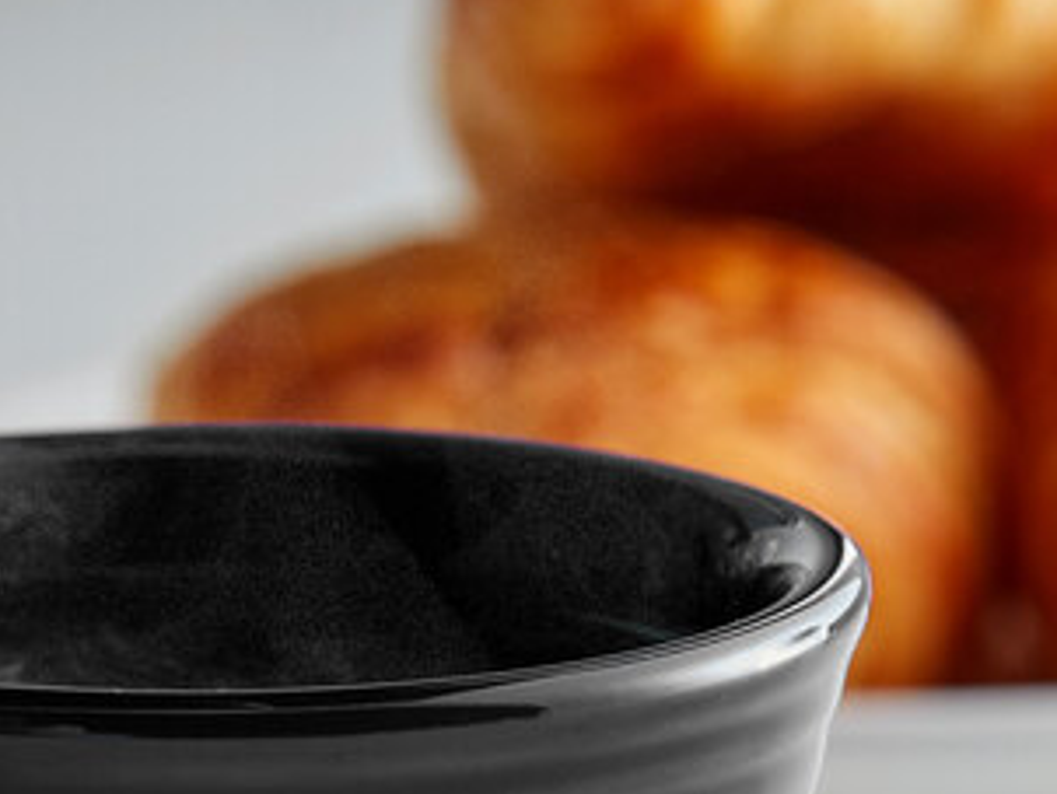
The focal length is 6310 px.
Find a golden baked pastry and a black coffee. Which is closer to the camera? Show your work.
Golden baked pastry: pixel (649, 379), depth ≈ 68.0 cm
Black coffee: pixel (141, 634), depth ≈ 47.2 cm
Comparison: 47.2 < 68.0
Closer: black coffee
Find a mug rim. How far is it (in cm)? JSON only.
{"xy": [194, 708], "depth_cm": 40.3}
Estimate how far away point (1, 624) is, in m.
0.468
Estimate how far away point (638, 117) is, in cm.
72.8
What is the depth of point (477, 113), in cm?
74.9
